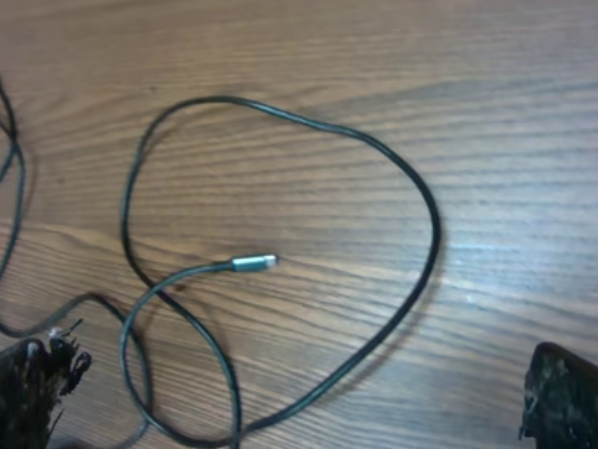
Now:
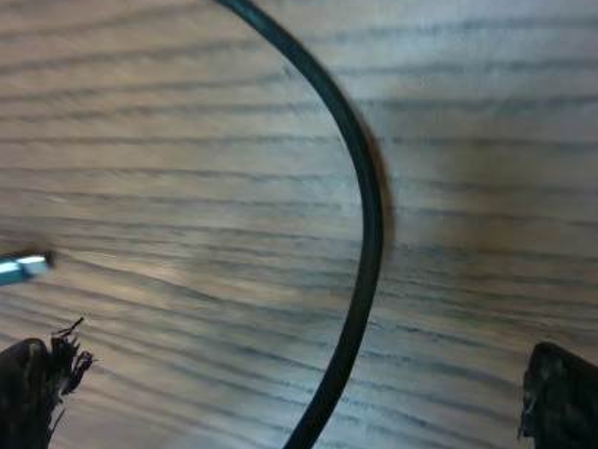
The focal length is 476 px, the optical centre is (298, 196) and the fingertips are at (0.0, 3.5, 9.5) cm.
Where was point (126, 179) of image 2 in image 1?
[320, 220]
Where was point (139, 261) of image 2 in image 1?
[323, 259]
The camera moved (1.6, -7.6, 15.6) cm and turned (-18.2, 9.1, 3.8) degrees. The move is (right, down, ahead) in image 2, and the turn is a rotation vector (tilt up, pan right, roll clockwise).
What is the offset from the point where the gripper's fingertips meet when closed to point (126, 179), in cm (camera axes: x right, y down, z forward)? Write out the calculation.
Match in image 1: (320, 220)
Lens distortion: small
Corrected for the turn = (320, 220) rotated by (18.2, -9.1, -3.8) degrees = (239, 66)
Disparity in x = 239 − 126 = 113 px
Pixels from centre = 239 − 298 = -59 px
Depth = (focal length × move right − pixels from centre × move ahead) / disparity = (476 × 1.6 − (-59) × 15.6) / 113 = (761.6 − (-920.4)) / 113 = 1682 / 113 = 14.9 cm
Right of the camera = (x − centre x) × depth / focal length = (126 − 298) × 14.9 / 476 = -5.4 cm
Down from the camera = (y − centre y) × depth / focal length = (179 − 196) × 14.9 / 476 = -0.5 cm
From the fingertips = (right, down, depth) − fingertips = (-5.4, -0.5, 14.9) − (0.0, 3.5, 9.5) = (-5.4, -4.0, 5.4) cm
Is that point where the fingertips would close? no
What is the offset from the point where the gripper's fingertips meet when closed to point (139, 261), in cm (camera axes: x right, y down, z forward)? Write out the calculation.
Match in image 1: (323, 259)
Lens distortion: small
Corrected for the turn = (323, 259) rotated by (18.2, -9.1, -3.8) degrees = (246, 107)
Disparity in y = 107 − 261 = -154 px
Pixels from centre = 107 − 196 = -89 px
Depth = (focal length × move down − pixels from centre × move ahead) / disparity = (476 × (-7.6) − (-89) × 15.6) / (-154) = (-3617.6 − (-1388.4)) / (-154) = -2229.2 / (-154) = 14.5 cm
Right of the camera = (x − centre x) × depth / focal length = (139 − 298) × 14.5 / 476 = -4.8 cm
Down from the camera = (y − centre y) × depth / focal length = (261 − 196) × 14.5 / 476 = 2.0 cm
From the fingertips = (right, down, depth) − fingertips = (-4.8, 2.0, 14.5) − (0.0, 3.5, 9.5) = (-4.8, -1.5, 5.0) cm
Is that point where the fingertips would close? no
